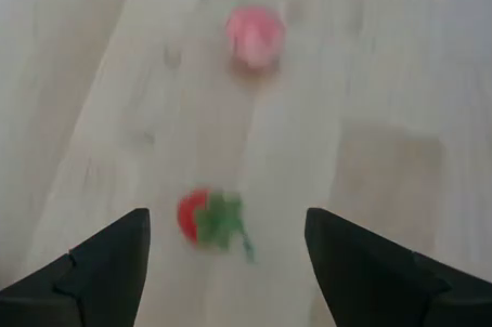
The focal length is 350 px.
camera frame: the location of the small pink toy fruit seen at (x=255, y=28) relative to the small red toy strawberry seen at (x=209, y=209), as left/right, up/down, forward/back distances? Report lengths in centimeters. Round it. right by 2 centimeters; up by 9 centimeters; forward by 2 centimeters
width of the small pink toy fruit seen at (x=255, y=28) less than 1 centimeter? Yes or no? no
